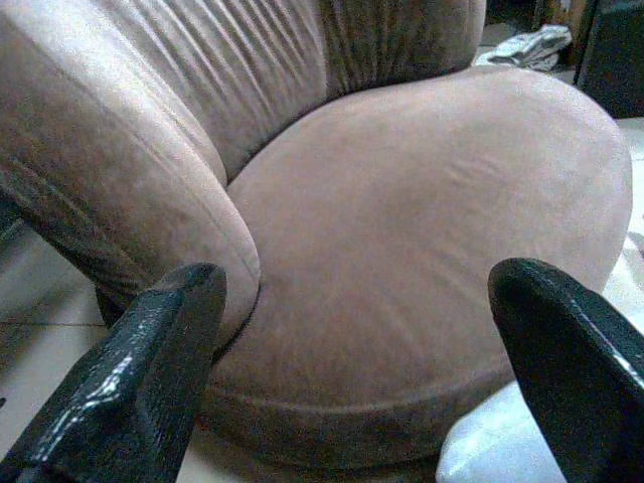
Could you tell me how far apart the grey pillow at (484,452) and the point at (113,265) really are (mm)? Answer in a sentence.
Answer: Going straight from the grey pillow at (484,452) to the point at (113,265) covers 284 mm.
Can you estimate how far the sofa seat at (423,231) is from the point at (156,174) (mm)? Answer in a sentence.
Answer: The point at (156,174) and the sofa seat at (423,231) are 257 mm apart.
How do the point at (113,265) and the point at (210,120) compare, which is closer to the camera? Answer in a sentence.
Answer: Of the point at (113,265) and the point at (210,120), the shallower in depth is the point at (113,265).
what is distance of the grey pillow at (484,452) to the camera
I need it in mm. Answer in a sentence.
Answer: From where the picture was taken, the grey pillow at (484,452) is about 279 mm away.
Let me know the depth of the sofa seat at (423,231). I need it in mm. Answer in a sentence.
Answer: The camera sees the sofa seat at (423,231) at a depth of 422 mm.
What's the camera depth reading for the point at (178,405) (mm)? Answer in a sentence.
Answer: The z-distance from the camera to the point at (178,405) is 72 mm.
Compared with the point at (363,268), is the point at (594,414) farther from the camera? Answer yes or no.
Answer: No.
